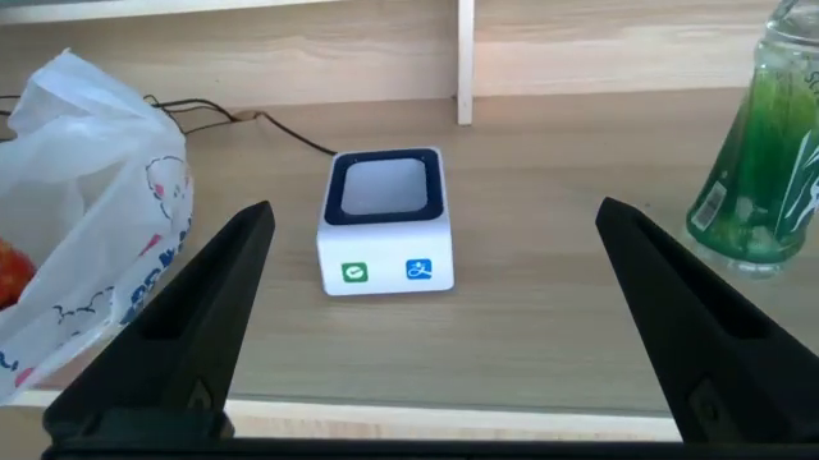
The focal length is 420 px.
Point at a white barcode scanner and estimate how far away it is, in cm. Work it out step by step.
Pixel: (387, 224)
Opposite edges: (317, 227), (449, 218)
Size in pixels = sqrt((449 - 317)**2 + (227 - 218)**2) = 132 px
True size ~ 9.1 cm
Distance from the camera = focal length * true size / size in pixels = 420 * 9.1 / 132 = 29.0 cm
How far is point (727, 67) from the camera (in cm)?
56.3
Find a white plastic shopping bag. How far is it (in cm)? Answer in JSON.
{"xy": [90, 256], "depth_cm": 29.3}
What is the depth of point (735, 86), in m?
0.577
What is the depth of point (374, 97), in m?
0.649
